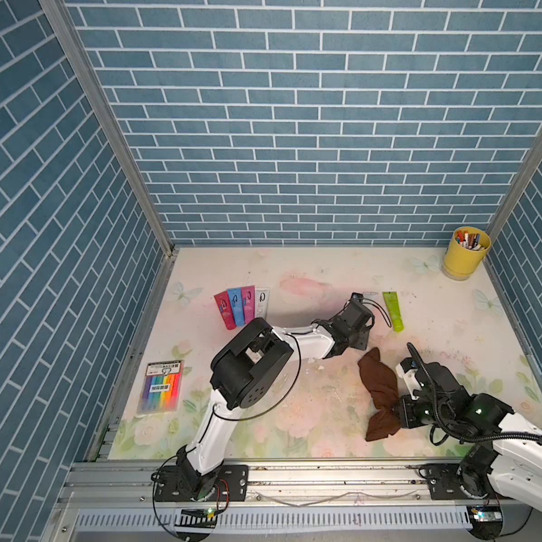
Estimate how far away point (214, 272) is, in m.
1.166
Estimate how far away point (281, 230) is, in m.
1.228
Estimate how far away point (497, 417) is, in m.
0.575
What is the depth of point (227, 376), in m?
0.548
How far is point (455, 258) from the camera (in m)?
1.053
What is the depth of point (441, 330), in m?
1.020
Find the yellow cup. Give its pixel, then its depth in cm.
(469, 246), 109.4 cm
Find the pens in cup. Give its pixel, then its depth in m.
(467, 240), 1.089 m
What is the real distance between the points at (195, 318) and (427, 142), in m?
0.870
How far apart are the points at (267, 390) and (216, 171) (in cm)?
72.7
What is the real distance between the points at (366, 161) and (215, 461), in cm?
86.3
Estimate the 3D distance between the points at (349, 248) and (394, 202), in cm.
24.6
